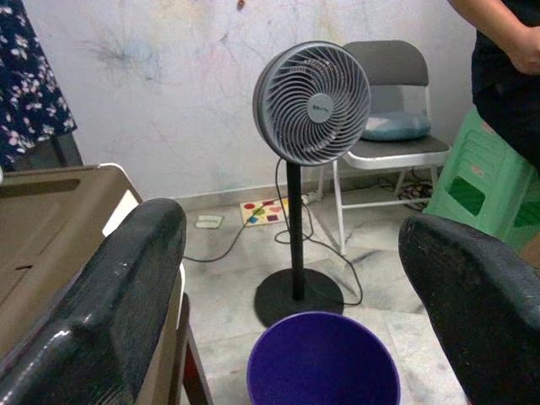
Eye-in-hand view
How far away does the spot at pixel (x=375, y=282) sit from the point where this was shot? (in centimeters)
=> It's about 118.1 cm away.
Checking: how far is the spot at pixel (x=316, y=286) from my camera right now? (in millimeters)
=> I'd estimate 1149 mm.
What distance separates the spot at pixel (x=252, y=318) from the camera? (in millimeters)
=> I'd estimate 1070 mm.
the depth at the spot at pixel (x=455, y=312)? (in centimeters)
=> 7.7 cm from the camera.
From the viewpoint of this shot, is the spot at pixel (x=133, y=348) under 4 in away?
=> Yes.
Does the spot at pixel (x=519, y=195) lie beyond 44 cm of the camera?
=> Yes.
